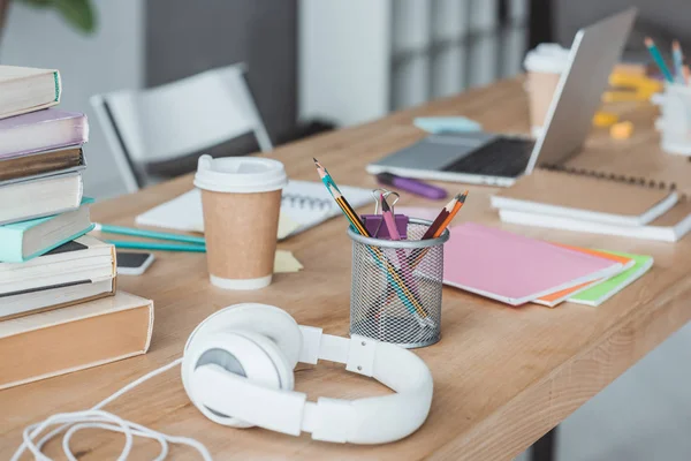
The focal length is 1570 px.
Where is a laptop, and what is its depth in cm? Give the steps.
Location: (516, 149)
Endpoints: (369, 172), (633, 17)
Span in the image = sqrt((633 - 369)^2 + (172 - 17)^2) = 306 px
Physical span ≈ 36.3 cm
Distance from the camera = focal length * physical span / span in the image = 1570 * 36.3 / 306 = 186.2 cm
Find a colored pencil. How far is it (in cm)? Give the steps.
Location: (374, 250)
Endpoints: (314, 159), (422, 316)
Span in the image = sqrt((422 - 314)^2 + (316 - 159)^2) = 191 px
Physical span ≈ 15.4 cm
Distance from the camera = focal length * physical span / span in the image = 1570 * 15.4 / 191 = 126.6 cm
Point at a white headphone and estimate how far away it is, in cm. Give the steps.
Location: (264, 377)
Endpoints: (183, 356), (427, 405)
Span in the image = sqrt((427 - 183)^2 + (405 - 356)^2) = 249 px
Physical span ≈ 18.1 cm
Distance from the camera = focal length * physical span / span in the image = 1570 * 18.1 / 249 = 114.1 cm
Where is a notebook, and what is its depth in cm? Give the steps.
Location: (293, 208)
Endpoints: (136, 219), (371, 201)
Span in the image = sqrt((371 - 136)^2 + (219 - 201)^2) = 236 px
Physical span ≈ 24.7 cm
Distance from the camera = focal length * physical span / span in the image = 1570 * 24.7 / 236 = 164.3 cm
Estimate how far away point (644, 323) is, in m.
1.396
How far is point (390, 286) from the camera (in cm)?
127.1
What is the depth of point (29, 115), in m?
1.222
